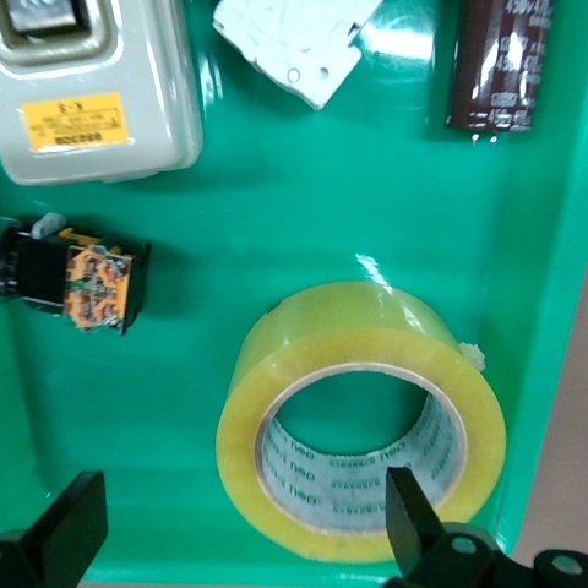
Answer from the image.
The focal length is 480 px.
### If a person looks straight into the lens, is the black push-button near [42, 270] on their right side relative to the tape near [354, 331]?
yes

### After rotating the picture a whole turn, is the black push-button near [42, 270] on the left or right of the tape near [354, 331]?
left

